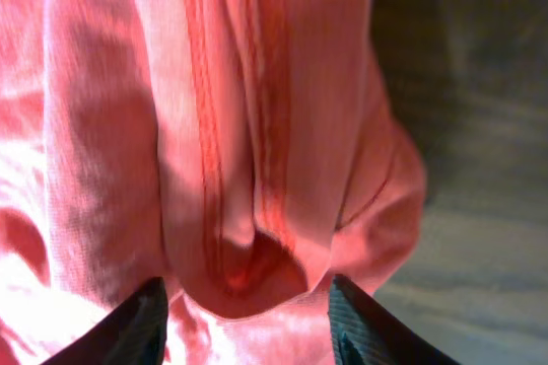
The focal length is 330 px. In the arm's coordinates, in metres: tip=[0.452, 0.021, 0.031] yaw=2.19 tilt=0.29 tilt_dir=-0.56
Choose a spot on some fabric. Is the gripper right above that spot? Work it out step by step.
Fabric: pixel (165, 141)
Spot straight below the gripper: (260, 255)
Error right in the picture ~ -0.028 m
Error up in the picture ~ 0.041 m
Picture right, in the arm's axes = (cos(yaw), sin(yaw)) = (cos(2.19), sin(2.19)) = (-0.580, 0.814)
Picture up, in the arm's axes = (-sin(yaw), cos(yaw)) = (-0.814, -0.580)
Move = error right * picture right + error up * picture up = -0.028 * (-0.580, 0.814) + 0.041 * (-0.814, -0.580) = (-0.017, -0.047) m
Target = tip + move = (0.452, 0.021) + (-0.017, -0.047) = (0.435, -0.026) m
Length of the move = sqrt((-0.017)**2 + (-0.047)**2) = 0.050 m
Lined up (within 0.02 m)? 0.050 >= 0.02, so no
